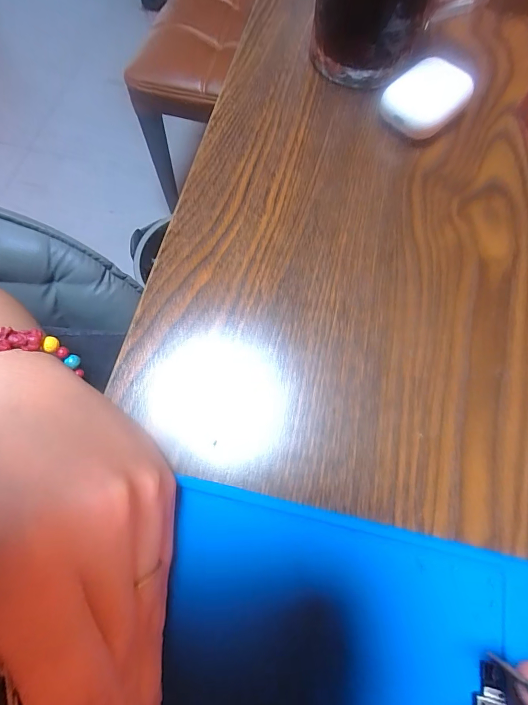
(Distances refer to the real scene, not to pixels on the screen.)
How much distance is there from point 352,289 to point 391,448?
8.9 centimetres

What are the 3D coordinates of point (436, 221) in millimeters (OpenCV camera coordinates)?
(107, -81, 224)

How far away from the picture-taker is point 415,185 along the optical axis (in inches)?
9.04

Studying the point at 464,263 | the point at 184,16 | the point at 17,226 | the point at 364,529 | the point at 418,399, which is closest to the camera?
the point at 364,529

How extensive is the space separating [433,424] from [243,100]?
0.24 meters

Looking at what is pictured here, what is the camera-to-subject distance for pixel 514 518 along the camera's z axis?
17.3cm

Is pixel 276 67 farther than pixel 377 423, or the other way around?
pixel 276 67

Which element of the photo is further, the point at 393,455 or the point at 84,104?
the point at 84,104

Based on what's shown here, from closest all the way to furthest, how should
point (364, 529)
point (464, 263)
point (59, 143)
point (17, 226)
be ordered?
point (364, 529) < point (464, 263) < point (17, 226) < point (59, 143)

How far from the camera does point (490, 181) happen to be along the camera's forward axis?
0.775 ft

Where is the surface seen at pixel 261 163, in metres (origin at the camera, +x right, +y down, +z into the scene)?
(-0.002, -0.123, 0.236)

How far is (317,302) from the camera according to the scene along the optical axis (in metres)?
0.20

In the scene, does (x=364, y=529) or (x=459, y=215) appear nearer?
(x=364, y=529)

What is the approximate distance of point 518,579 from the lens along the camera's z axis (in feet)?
0.53

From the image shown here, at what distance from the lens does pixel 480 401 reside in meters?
0.19

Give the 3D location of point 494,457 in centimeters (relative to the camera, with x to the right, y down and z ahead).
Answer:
(11.6, 5.3, 18.2)

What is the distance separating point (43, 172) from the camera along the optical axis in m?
1.21

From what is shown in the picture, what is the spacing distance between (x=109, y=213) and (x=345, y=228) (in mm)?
1143

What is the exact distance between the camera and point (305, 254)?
21.5 cm

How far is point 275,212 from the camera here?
22.4 cm

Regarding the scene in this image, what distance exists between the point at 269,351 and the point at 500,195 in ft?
0.60

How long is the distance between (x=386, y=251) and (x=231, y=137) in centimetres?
12.8

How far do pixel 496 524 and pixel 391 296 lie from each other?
4.92 inches
